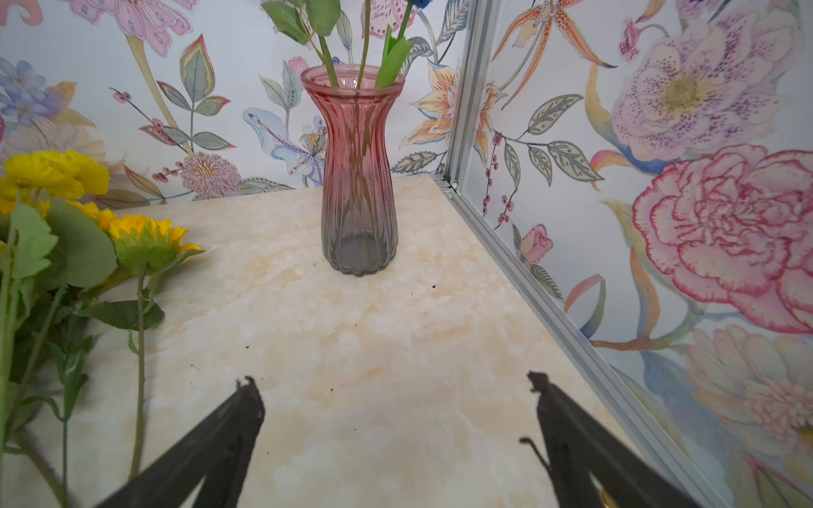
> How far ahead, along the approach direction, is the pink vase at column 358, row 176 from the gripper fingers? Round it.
Around 0.24 m forward.
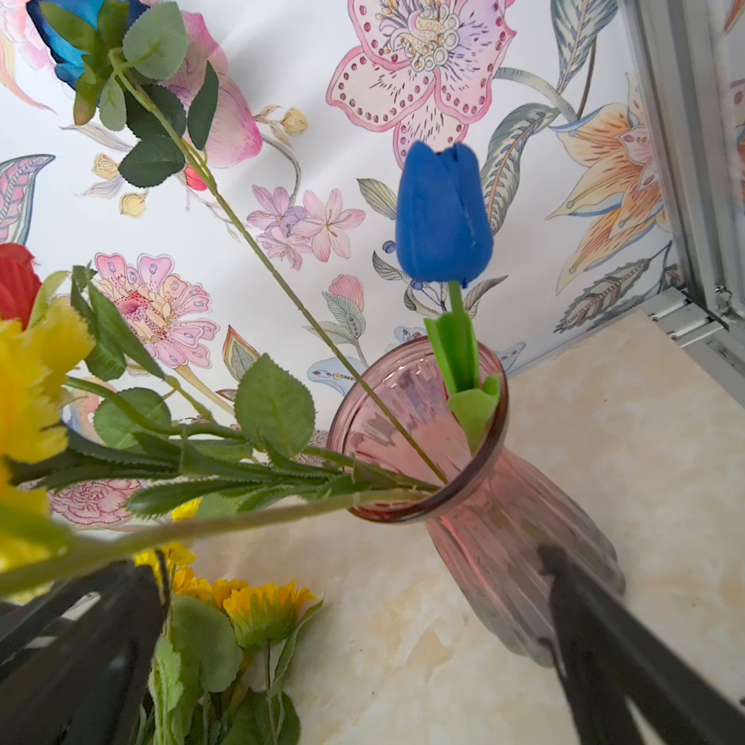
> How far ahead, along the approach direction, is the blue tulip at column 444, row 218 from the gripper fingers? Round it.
Around 0.08 m forward.
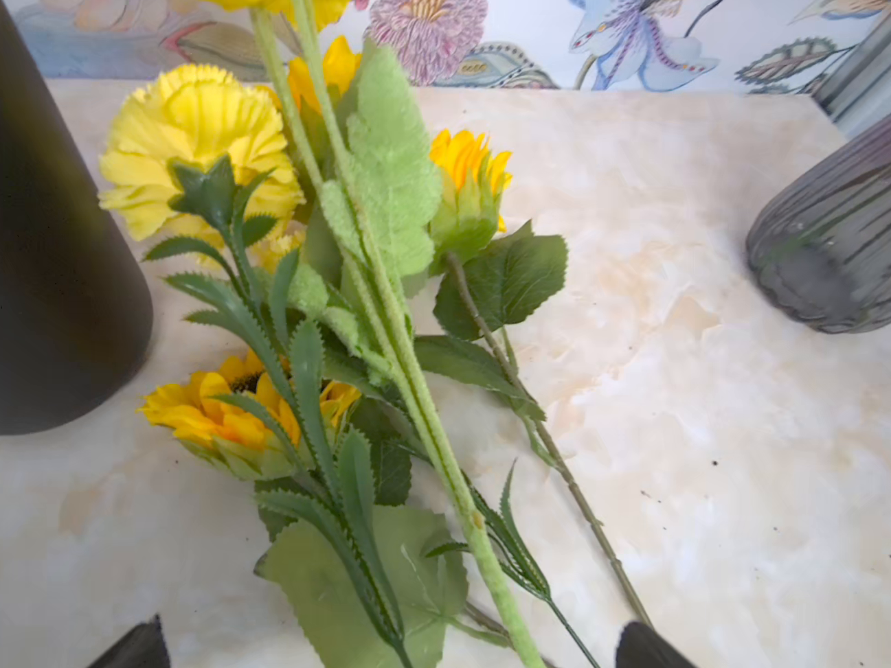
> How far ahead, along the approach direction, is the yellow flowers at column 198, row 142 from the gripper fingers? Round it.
Around 0.11 m forward.
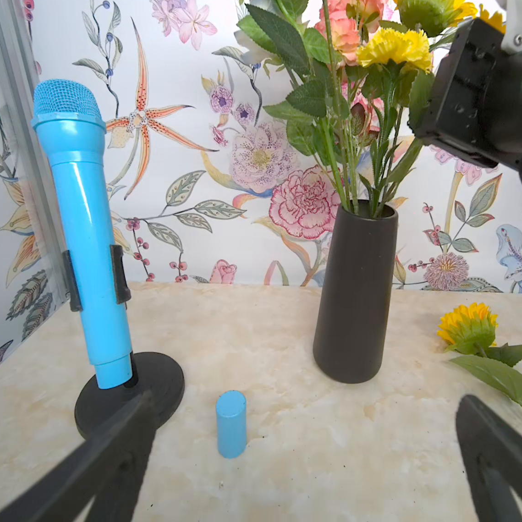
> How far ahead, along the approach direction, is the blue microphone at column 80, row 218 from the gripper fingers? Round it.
Around 0.16 m forward.
